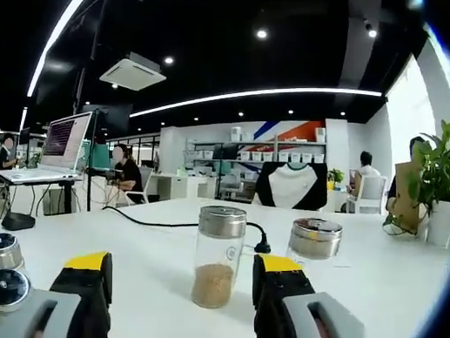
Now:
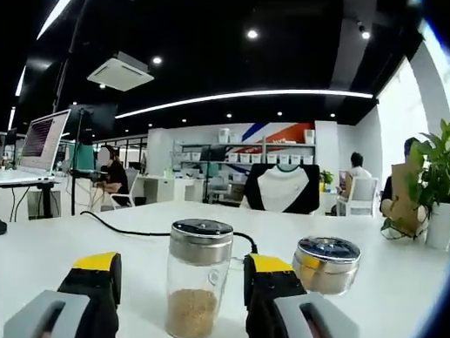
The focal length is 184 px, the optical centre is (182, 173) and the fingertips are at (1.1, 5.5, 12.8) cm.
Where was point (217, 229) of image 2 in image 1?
[234, 212]
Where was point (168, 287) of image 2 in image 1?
[195, 261]
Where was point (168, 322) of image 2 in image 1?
[194, 292]
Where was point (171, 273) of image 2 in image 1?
[197, 249]
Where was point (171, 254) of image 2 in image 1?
[199, 231]
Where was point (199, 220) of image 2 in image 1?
[218, 207]
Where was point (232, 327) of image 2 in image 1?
[246, 300]
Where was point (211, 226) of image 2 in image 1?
[228, 210]
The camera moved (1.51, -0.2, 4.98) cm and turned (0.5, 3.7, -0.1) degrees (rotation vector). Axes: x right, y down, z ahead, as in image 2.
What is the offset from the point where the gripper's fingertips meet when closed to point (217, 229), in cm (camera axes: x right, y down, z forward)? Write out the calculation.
Same point in image 1: (234, 212)
Lens distortion: small
Without the rotation = (234, 212) rotated by (-0.5, -3.7, 0.1) degrees = (221, 213)
Disparity in y = 213 − 229 = -16 px
Pixels from centre = 213 − 173 = 40 px
Depth = (focal length × move down − pixels from centre × move ahead) / disparity = (184 × (-0.2) − 40 × 4.98) / (-16) = (-36.8 − 199.2) / (-16) = -236 / (-16) = 14.8 cm
Right of the camera ≈ 3.0 cm
Down from the camera ≈ 4.7 cm
Offset = (right, down, depth) − fingertips = (3.0, 4.7, 14.8) − (1.1, 5.5, 12.8) = (1.9, -0.8, 2.0) cm
Between the fingers? no
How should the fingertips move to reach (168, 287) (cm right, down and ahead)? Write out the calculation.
Same point in image 1: (195, 261)
Lens distortion: too large to triangulate
Depth ≈ 14.5 cm
Right of the camera ≈ -1.3 cm
Down from the camera ≈ 10.4 cm
Offset = (right, down, depth) − fingertips = (-1.3, 10.4, 14.5) − (1.1, 5.5, 12.8) = (-2.4, 4.9, 1.7) cm
Between the fingers? no
